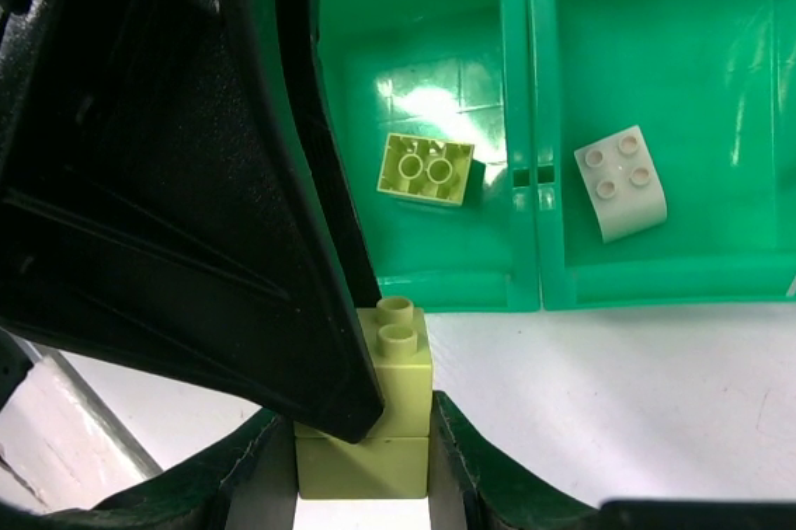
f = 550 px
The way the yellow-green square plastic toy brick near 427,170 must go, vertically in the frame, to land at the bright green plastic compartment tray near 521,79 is up.
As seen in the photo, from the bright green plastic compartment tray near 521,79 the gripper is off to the left.
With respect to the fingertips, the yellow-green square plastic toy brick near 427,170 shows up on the right side of the frame.
